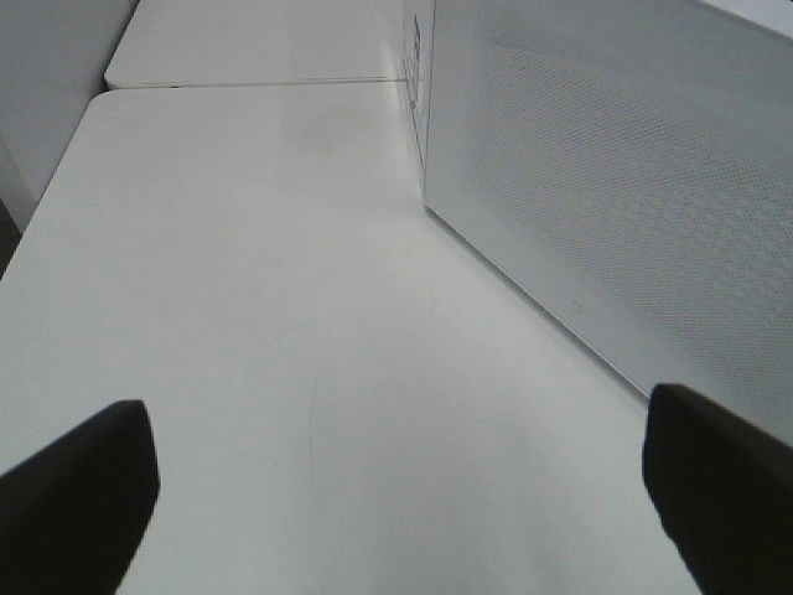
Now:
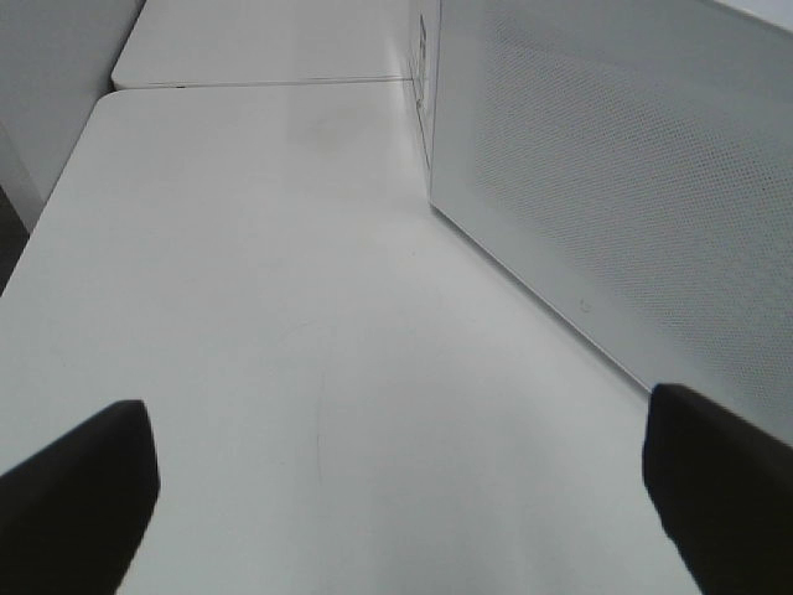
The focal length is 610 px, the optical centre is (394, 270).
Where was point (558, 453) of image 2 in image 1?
[551, 453]
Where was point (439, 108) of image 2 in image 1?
[432, 109]
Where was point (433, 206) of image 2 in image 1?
[427, 207]
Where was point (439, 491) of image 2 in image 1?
[432, 492]
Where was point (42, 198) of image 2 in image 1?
[34, 199]
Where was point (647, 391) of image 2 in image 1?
[640, 391]
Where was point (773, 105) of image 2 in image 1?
[764, 107]
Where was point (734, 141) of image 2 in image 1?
[725, 143]
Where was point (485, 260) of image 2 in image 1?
[478, 261]
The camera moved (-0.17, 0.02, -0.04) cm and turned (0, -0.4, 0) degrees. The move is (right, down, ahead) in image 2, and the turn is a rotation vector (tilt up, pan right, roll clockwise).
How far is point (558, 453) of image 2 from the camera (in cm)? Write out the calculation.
Same point in image 1: (551, 453)
Lens distortion: small
With the camera's turn undone = (551, 453) rotated by (0, 0.4, 0) degrees = (556, 453)
Shift in x = 556 - 558 = -2 px, too small to triangulate
Estimated depth ≈ 39.5 cm
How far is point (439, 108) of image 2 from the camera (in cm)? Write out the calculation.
Same point in image 1: (432, 109)
Lens distortion: small
With the camera's turn undone = (432, 109) rotated by (0, 0.4, 0) degrees = (436, 109)
Shift in x = 436 - 439 = -3 px, too small to triangulate
Estimated depth ≈ 48.3 cm
